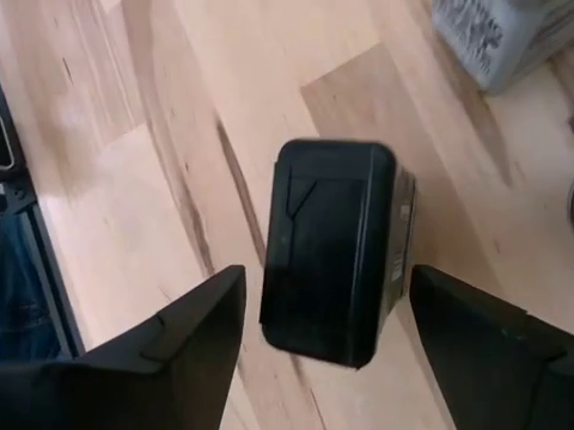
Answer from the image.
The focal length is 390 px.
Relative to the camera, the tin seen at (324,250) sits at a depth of 92 millimetres.
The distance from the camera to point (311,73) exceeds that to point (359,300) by 93 millimetres.
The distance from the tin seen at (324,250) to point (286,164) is 23 millimetres.
